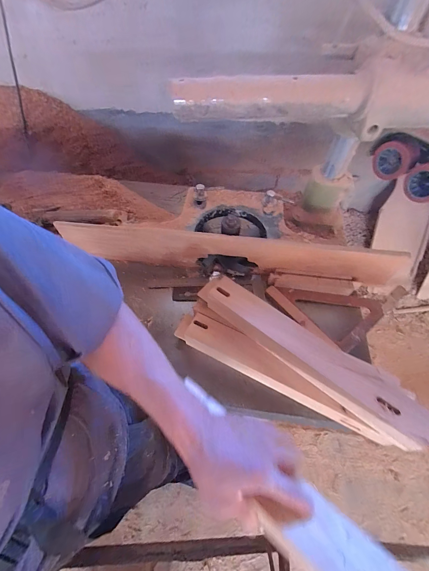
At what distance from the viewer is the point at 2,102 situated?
1316mm

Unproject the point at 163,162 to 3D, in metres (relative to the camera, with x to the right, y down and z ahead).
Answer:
(-0.304, -0.736, 1.529)

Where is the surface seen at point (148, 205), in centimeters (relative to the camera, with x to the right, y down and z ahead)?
(-22.2, -26.8, 85.5)

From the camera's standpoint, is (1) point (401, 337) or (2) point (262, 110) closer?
(2) point (262, 110)

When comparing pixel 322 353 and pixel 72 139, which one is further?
pixel 72 139

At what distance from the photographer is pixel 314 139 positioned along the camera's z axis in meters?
1.312

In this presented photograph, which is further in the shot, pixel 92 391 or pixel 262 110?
pixel 262 110

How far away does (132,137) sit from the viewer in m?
1.449

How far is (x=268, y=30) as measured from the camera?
1087 millimetres

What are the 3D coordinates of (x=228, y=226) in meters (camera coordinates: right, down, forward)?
(0.032, -0.140, 0.602)

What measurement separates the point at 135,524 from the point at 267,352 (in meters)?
1.044

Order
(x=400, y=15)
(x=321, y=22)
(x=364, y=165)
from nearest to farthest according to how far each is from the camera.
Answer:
(x=400, y=15)
(x=321, y=22)
(x=364, y=165)

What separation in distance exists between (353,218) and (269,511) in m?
1.705

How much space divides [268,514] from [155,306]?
46.6cm

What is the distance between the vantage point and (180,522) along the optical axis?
1.032 m

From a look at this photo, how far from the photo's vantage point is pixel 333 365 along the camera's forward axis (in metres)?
0.460

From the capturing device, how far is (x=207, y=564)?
3.181 ft

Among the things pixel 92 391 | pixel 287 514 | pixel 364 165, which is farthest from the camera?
pixel 364 165

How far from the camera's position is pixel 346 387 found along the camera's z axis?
0.439 meters

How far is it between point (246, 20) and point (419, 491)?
2.091 m

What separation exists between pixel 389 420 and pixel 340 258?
13.68 inches

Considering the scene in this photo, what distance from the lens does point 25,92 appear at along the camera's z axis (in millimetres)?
1316

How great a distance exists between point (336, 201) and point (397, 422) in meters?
0.574
